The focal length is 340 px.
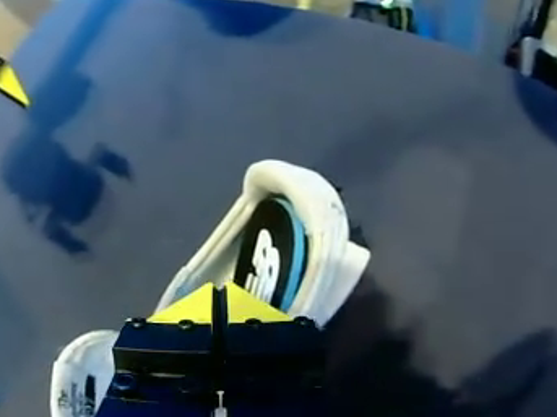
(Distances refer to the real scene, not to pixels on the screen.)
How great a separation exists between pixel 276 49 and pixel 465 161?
9.37 inches

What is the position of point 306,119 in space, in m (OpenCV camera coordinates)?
(0.028, -0.084, 0.320)

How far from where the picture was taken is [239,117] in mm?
339

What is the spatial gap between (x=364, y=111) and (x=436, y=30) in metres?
0.494

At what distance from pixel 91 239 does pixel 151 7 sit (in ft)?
1.305

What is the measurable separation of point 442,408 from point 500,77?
302mm

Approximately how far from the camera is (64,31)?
1.778 ft

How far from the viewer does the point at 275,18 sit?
382 millimetres

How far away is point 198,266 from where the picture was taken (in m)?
0.202

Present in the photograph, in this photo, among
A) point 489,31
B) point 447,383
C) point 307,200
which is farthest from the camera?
point 489,31

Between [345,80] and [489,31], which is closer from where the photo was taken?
[345,80]

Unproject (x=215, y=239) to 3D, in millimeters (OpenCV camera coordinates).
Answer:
(-38, 19, 204)

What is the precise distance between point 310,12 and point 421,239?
0.295 m

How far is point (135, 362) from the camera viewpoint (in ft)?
0.240

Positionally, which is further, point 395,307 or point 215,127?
point 215,127

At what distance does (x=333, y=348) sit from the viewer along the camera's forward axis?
24.5 centimetres

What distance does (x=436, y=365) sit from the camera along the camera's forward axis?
220 mm

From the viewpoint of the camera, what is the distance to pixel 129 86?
0.405 m

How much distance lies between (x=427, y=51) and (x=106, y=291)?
411 mm

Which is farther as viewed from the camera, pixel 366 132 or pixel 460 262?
pixel 366 132

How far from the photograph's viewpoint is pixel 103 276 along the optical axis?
0.311 metres

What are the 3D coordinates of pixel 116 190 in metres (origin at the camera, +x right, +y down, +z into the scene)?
(-0.176, -0.016, 0.346)

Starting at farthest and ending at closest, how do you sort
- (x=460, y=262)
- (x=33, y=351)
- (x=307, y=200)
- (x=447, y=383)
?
(x=33, y=351) > (x=460, y=262) > (x=447, y=383) > (x=307, y=200)
